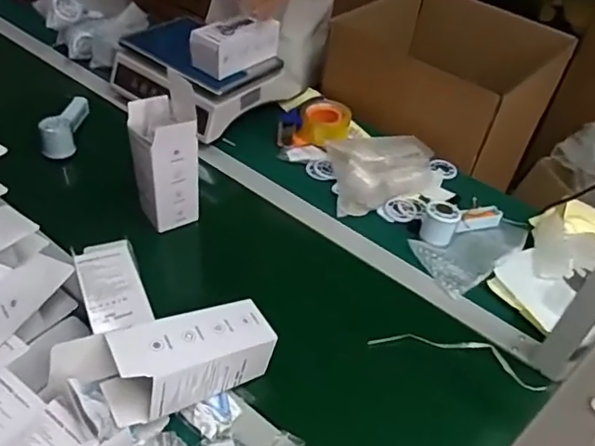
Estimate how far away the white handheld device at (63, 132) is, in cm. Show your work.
Opposite edges: (75, 96), (53, 159)
Real span ≈ 12.5 cm
Span in pixels = √((75 - 53)² + (159 - 96)²) = 67 px
Focal length ≈ 550 px
Depth = focal length × real span / span in pixels = 550 × 12.5 / 67 = 102.6 cm
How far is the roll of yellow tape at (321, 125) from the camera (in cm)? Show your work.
Opposite edges: (300, 119), (351, 119)
Real span ≈ 10.3 cm
Span in pixels = 351 - 300 = 51 px
Depth = focal length × real span / span in pixels = 550 × 10.3 / 51 = 111.1 cm
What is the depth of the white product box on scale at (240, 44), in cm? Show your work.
Opposite edges: (190, 57), (280, 27)
Real span ≈ 18.0 cm
Span in pixels = √((280 - 190)² + (57 - 27)²) = 95 px
Depth = focal length × real span / span in pixels = 550 × 18.0 / 95 = 104.2 cm
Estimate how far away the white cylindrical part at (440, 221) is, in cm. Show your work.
Opposite edges: (448, 202), (429, 244)
Real span ≈ 7.6 cm
Span in pixels = √((448 - 429)² + (244 - 202)²) = 46 px
Depth = focal length × real span / span in pixels = 550 × 7.6 / 46 = 90.9 cm
